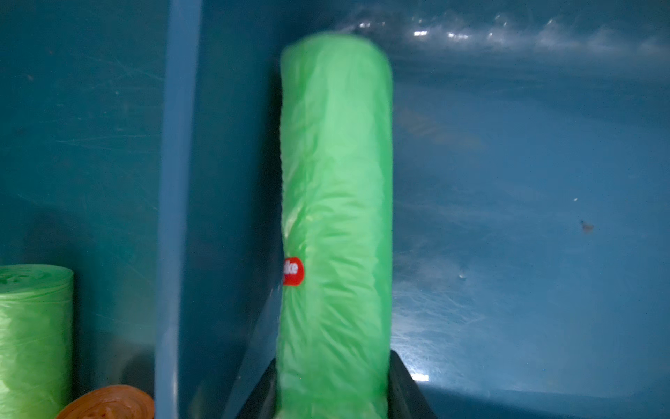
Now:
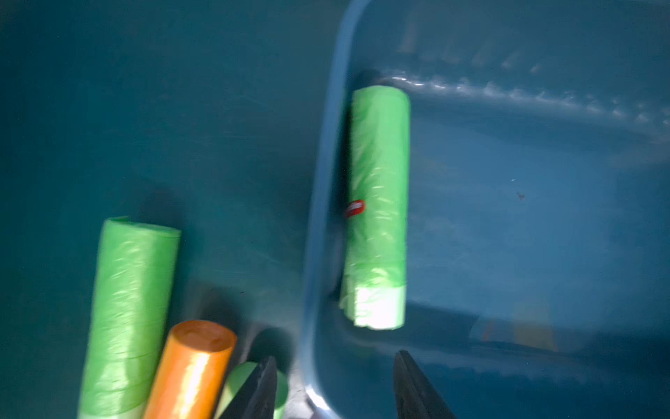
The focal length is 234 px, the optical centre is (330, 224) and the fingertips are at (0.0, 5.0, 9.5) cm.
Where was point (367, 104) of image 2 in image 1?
[305, 71]
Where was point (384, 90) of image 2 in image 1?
[337, 43]
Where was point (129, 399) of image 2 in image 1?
out of view
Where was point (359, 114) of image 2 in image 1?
[293, 90]
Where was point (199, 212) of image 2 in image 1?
[97, 245]
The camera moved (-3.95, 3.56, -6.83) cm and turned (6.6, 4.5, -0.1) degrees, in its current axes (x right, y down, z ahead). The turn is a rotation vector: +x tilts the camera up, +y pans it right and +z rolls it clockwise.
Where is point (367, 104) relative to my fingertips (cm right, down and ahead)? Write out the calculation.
In image 1: (305, 71)
Lens distortion: small
Corrected for the turn = (305, 71) rotated by (-6.6, -4.5, 0.1) degrees = (289, 105)
Parallax in x = 289 - 367 = -78 px
Pixels from centre = 289 - 330 = -41 px
Depth = (focal length * move right - pixels from centre * move ahead) / parallax = (234 * (-3.95) - (-41) * (-6.83)) / (-78) = (-924.3 - 280.03) / (-78) = -1204.33 / (-78) = 15.4 cm
Right of the camera ~ 2.4 cm
Down from the camera ~ -7.4 cm
From the fingertips = (right, down, depth) - fingertips = (2.4, -7.4, 15.4) - (0.0, 5.0, 9.5) = (2.4, -12.4, 5.9) cm
Between the fingers? no
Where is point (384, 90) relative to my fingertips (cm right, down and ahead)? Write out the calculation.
In image 1: (337, 43)
Lens distortion: small
Corrected for the turn = (337, 43) rotated by (-6.6, -4.5, 0.1) degrees = (319, 83)
Parallax in x = 319 - 384 = -65 px
Pixels from centre = 319 - 330 = -11 px
Depth = (focal length * move right - pixels from centre * move ahead) / parallax = (234 * (-3.95) - (-11) * (-6.83)) / (-65) = (-924.3 - 75.13) / (-65) = -999.43 / (-65) = 15.4 cm
Right of the camera ~ 3.5 cm
Down from the camera ~ -8.3 cm
From the fingertips = (right, down, depth) - fingertips = (3.5, -8.3, 15.4) - (0.0, 5.0, 9.5) = (3.5, -13.3, 5.9) cm
Between the fingers? no
